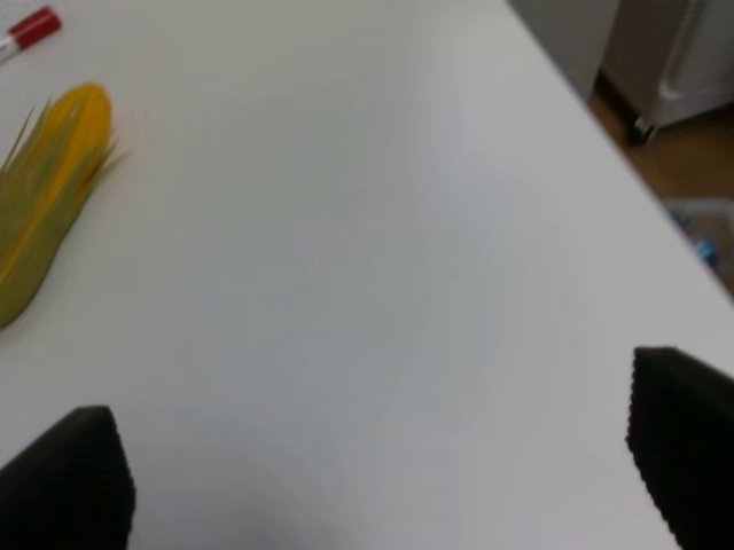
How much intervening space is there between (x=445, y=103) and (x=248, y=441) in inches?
11.56

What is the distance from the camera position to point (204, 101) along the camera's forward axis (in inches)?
20.72

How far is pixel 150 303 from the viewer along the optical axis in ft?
1.40

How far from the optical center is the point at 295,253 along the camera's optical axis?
17.70 inches

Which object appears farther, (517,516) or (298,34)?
(298,34)

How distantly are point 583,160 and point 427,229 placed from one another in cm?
12.7

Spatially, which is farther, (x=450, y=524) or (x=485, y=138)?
(x=485, y=138)

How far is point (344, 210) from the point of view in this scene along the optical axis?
0.47m

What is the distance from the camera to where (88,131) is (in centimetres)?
45.9

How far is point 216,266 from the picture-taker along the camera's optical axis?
0.44 metres

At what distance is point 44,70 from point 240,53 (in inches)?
5.87

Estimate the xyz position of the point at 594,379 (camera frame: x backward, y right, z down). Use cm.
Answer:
(-38.9, 12.5, 5.8)

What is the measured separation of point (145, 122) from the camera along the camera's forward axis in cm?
51.3

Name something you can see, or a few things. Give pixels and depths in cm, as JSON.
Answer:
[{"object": "red-capped marker", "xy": [29, 29], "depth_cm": 54.7}, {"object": "yellow-green corn cob", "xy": [47, 202], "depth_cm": 42.8}]

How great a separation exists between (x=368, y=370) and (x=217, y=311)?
101 mm

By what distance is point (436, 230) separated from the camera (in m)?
0.46

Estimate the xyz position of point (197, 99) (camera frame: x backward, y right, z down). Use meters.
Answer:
(-0.528, -0.129, -0.133)
